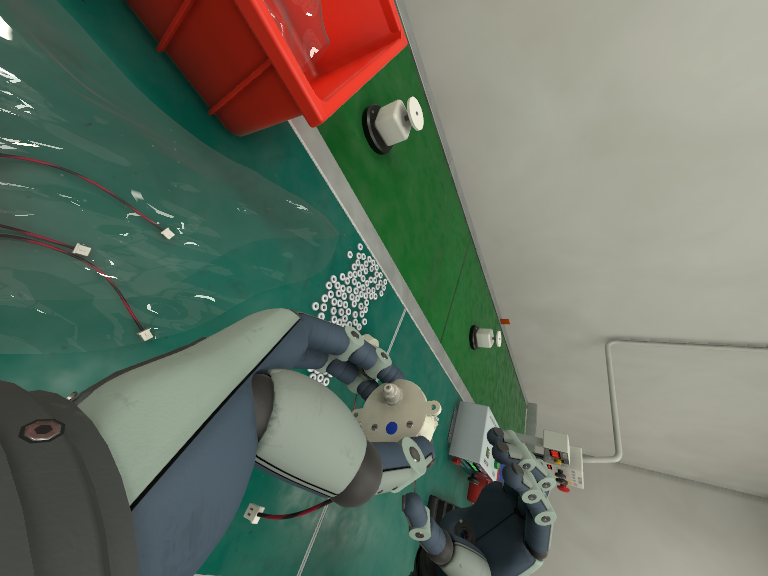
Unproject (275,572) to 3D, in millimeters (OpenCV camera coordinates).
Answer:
(-111, 292, 290)

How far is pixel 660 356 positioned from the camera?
3.765 ft

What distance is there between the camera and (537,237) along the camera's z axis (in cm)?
94.8

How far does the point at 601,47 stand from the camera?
57.6 centimetres

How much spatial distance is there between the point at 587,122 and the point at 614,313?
2.431 feet

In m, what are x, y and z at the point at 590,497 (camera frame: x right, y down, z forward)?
(1.473, 1.494, 2.011)

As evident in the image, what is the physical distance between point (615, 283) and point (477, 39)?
869mm

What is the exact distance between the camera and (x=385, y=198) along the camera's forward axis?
0.493 meters

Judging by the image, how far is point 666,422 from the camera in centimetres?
147.7

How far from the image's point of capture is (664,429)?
5.027 ft

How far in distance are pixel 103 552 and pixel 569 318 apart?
1.398 metres

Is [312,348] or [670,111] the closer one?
[312,348]

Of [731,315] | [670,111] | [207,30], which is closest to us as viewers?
[207,30]

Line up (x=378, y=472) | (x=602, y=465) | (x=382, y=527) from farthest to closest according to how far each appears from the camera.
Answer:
(x=602, y=465), (x=382, y=527), (x=378, y=472)

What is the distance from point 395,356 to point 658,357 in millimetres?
1299

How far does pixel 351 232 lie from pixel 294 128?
5.67 inches

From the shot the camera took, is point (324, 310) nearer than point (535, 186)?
Yes

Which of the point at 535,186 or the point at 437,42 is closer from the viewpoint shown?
the point at 437,42

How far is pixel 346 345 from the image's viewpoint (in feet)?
0.456

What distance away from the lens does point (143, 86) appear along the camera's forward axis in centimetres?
21.5

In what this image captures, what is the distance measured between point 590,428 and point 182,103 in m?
2.445

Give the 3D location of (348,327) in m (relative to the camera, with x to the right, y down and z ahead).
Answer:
(-0.019, 0.021, 0.148)

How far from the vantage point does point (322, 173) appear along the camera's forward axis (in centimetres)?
36.4
